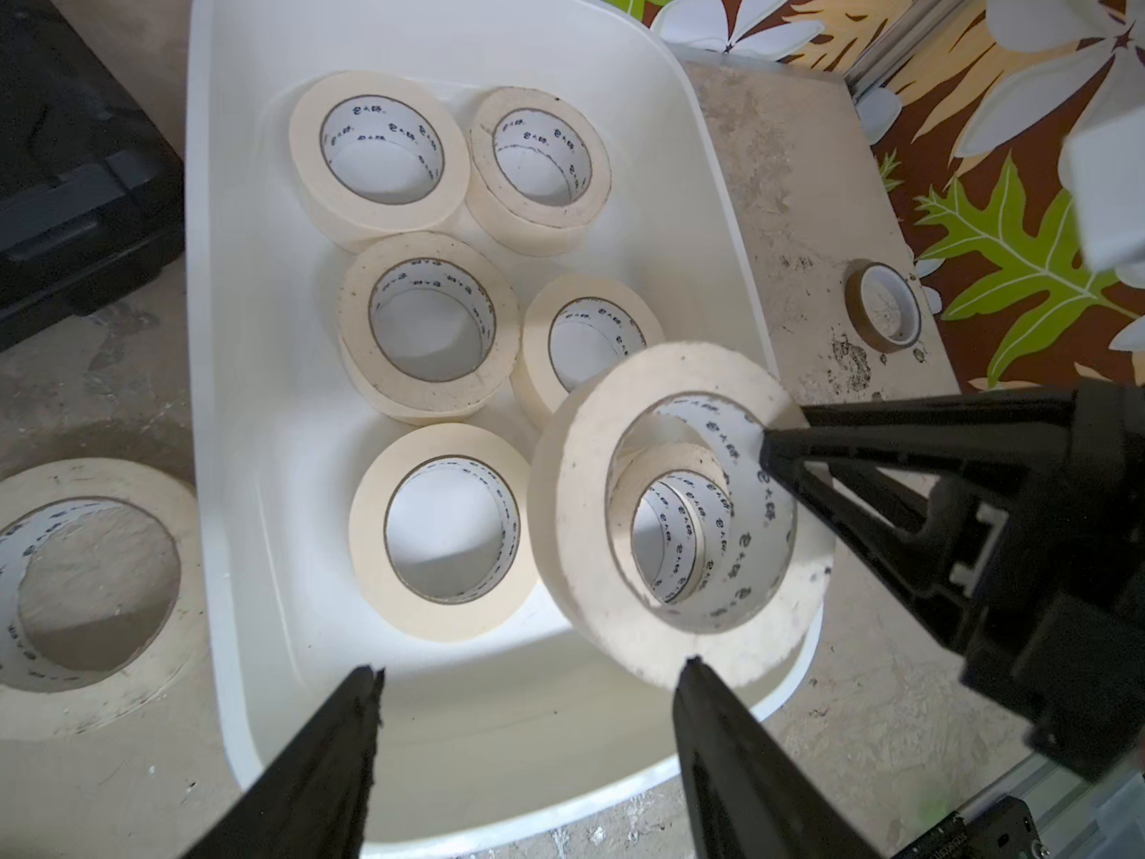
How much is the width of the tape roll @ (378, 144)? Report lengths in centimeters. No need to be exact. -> about 12 centimetres
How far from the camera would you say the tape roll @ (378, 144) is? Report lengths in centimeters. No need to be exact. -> about 36 centimetres
